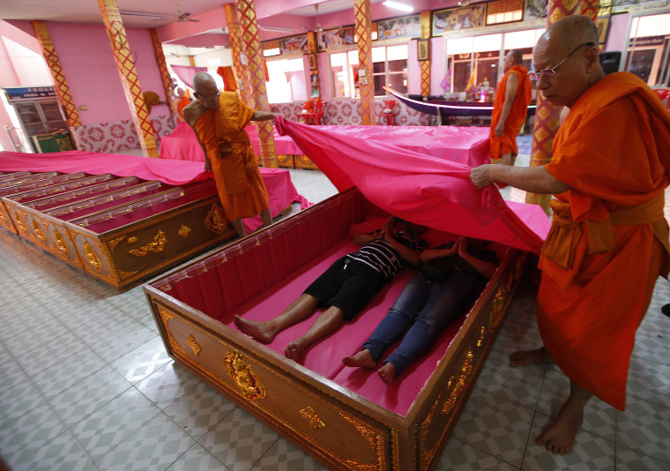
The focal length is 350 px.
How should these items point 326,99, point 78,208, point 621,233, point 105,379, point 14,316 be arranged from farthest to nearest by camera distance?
1. point 326,99
2. point 78,208
3. point 14,316
4. point 105,379
5. point 621,233

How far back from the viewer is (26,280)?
339 cm

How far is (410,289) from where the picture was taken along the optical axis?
1.95m

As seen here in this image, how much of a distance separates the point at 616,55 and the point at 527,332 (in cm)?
832

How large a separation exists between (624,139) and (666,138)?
0.14m

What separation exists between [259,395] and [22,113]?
1220 centimetres

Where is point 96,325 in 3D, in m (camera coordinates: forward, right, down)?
(2.59, -1.76, 0.66)

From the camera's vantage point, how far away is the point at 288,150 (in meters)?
6.87

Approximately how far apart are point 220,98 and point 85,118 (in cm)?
939

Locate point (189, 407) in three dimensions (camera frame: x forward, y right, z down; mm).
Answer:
(1839, -761, 900)

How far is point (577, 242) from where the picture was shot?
1.37 meters

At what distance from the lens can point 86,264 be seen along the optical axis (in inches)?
125

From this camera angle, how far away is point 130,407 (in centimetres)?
187

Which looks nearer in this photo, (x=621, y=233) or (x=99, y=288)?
(x=621, y=233)

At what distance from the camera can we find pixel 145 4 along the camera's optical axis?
787 cm

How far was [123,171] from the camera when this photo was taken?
4914 millimetres

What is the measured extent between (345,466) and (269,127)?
5.13m

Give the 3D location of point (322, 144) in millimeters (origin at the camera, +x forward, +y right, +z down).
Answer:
(2236, -82, -583)

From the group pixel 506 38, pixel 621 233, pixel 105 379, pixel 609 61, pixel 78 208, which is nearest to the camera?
pixel 621 233

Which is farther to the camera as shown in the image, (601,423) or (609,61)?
(609,61)

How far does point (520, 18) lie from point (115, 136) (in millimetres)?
11564

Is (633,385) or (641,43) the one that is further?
(641,43)

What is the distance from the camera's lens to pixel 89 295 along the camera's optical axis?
301 cm
